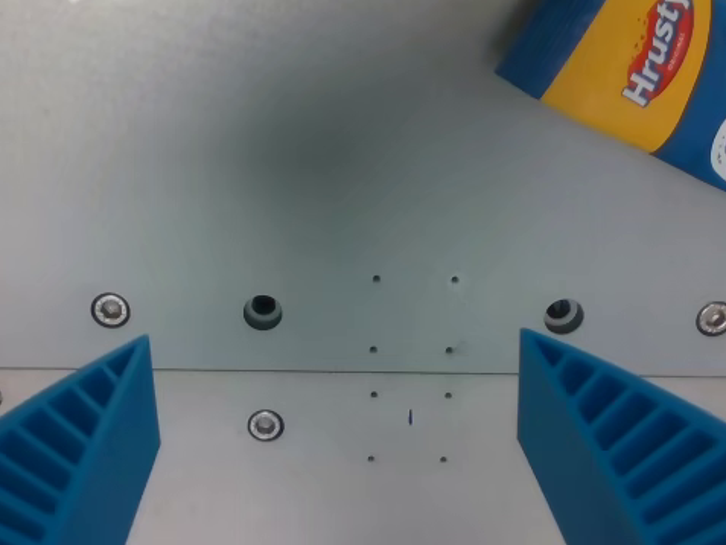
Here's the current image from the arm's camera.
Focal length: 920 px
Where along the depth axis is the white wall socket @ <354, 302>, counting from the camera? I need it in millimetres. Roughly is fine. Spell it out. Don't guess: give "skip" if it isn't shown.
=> skip
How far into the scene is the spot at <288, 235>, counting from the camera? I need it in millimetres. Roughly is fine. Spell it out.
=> Five hundred forty-four millimetres.
